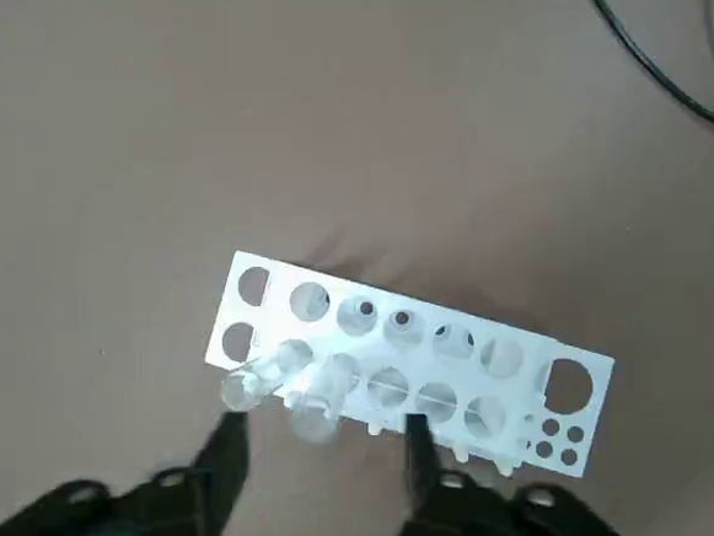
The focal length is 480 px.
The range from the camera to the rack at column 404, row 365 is 26.8 centimeters.
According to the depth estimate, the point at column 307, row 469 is 36.5 centimeters from the camera.
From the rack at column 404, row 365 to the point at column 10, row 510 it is 36.3 centimeters.
